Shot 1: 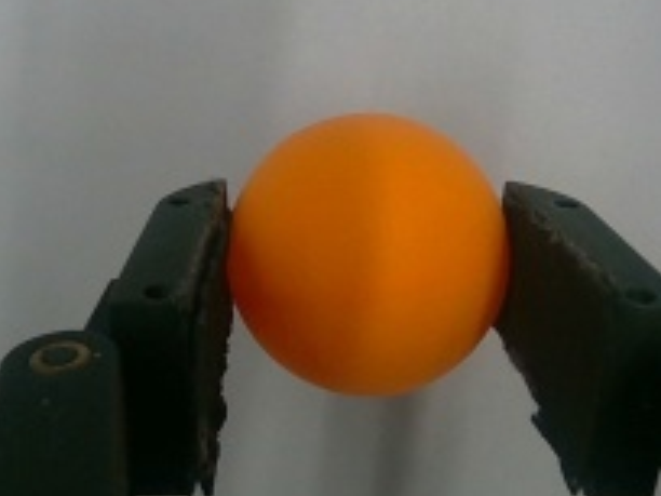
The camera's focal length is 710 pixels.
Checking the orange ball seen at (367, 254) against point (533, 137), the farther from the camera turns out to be point (533, 137).
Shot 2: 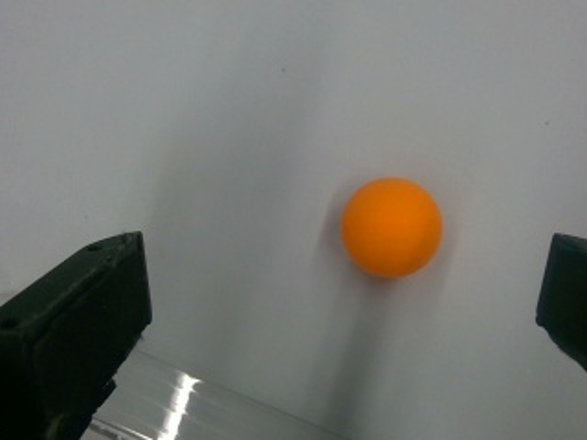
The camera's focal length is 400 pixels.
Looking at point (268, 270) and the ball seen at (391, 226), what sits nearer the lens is the ball seen at (391, 226).
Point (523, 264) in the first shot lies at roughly 90 millimeters from the camera.
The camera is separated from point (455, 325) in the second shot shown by 171 millimeters.
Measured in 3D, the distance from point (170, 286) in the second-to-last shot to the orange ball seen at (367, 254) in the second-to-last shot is 22 millimeters.
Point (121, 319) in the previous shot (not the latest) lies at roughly 69 millimeters from the camera.
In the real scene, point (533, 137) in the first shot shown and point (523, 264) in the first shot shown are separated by 62 millimeters, point to point.
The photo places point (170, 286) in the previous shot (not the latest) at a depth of 71 millimeters.
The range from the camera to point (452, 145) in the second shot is 181 millimeters.
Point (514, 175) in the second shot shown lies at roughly 174 millimeters from the camera.
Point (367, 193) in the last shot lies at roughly 155 millimeters from the camera.
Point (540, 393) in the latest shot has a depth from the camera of 161 millimeters.
